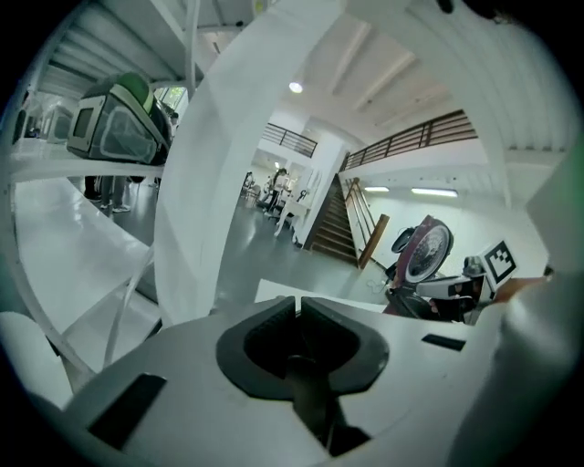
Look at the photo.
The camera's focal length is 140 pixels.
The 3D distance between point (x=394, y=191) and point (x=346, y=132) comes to 11.2ft.
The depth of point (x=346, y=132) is 16.3ft.
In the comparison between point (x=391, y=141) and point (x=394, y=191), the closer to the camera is point (x=391, y=141).
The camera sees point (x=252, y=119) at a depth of 1.2ft.
